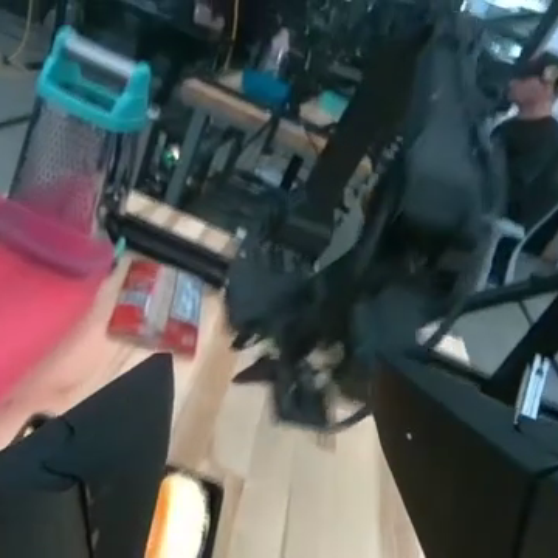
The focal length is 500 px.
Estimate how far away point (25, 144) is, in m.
0.597
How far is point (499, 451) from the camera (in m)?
0.064
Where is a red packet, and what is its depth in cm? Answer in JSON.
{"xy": [155, 318], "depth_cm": 60.3}
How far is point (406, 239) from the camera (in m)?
0.345
